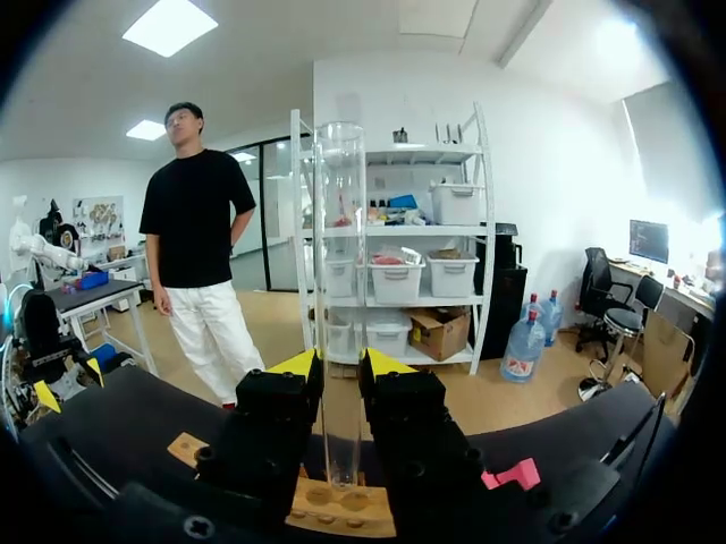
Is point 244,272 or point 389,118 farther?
point 244,272

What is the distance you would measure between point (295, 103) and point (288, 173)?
3.365ft

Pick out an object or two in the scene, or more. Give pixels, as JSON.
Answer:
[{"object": "clear test tube", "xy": [342, 285]}, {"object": "wooden rack", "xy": [338, 506]}, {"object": "pink block", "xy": [513, 474]}]

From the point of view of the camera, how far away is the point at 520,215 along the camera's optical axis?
1.550 m

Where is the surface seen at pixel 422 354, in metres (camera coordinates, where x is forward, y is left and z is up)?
(1.462, -0.487, -0.595)

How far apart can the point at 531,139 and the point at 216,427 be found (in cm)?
244.5

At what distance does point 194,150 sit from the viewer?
0.852 metres

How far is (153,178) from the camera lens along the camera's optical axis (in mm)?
808

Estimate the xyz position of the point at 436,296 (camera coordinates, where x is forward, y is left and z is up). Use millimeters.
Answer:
(1327, -507, -185)

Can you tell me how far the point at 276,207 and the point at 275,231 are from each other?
35.4cm

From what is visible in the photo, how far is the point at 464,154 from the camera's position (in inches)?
47.37

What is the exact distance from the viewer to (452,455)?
4.5cm

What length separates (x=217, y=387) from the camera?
1.079m

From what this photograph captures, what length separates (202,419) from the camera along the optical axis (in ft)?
0.901

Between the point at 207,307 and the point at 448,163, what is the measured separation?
1.797 m

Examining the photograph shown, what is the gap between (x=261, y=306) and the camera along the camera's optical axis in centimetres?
290.2

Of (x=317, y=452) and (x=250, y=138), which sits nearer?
(x=317, y=452)

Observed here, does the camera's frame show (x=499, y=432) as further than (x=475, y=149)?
No
